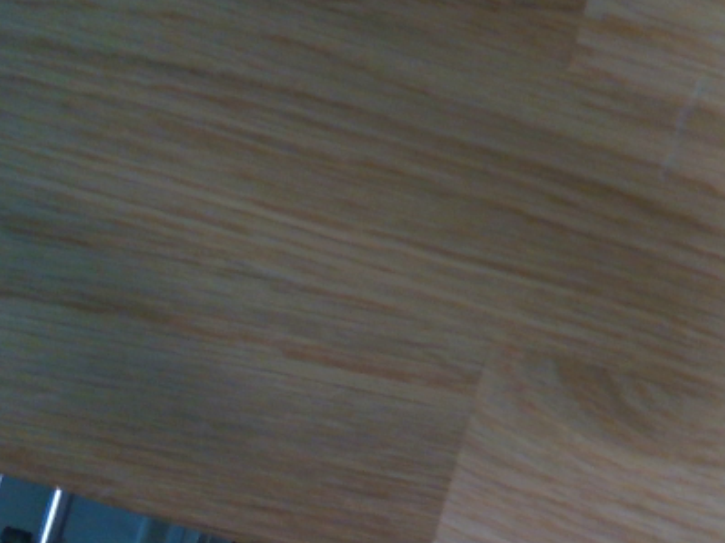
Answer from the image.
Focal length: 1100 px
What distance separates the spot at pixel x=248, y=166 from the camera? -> approximately 235 mm
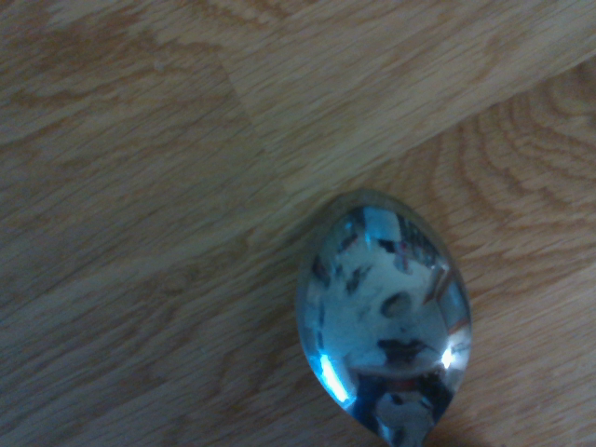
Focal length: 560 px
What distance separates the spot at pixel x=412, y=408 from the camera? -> approximately 126 mm
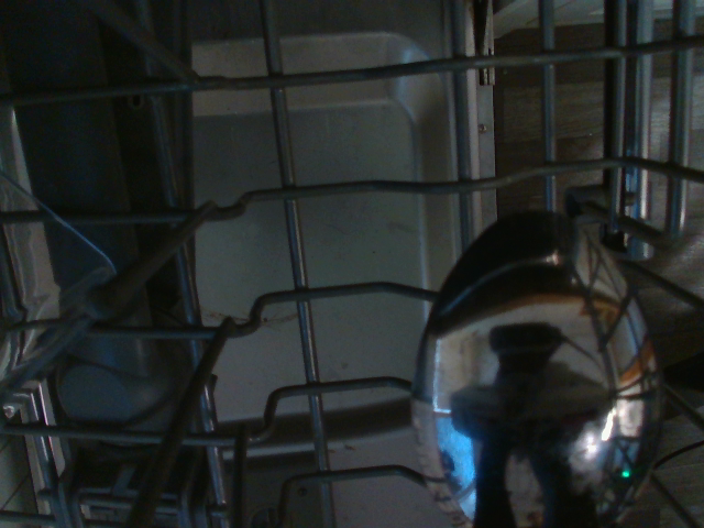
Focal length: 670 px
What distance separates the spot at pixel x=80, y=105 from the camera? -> approximately 178 mm
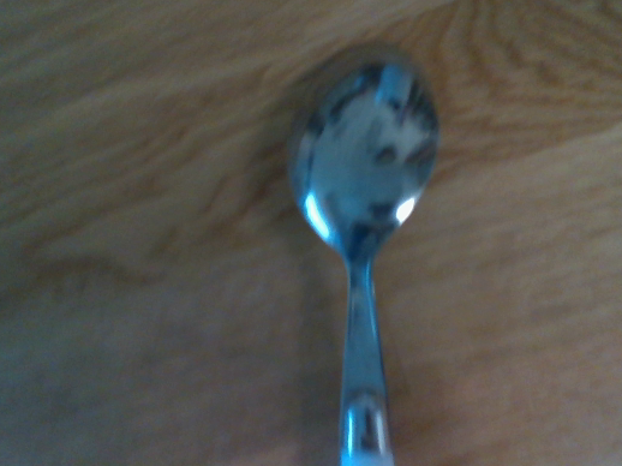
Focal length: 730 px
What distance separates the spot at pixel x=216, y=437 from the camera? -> approximately 207 mm
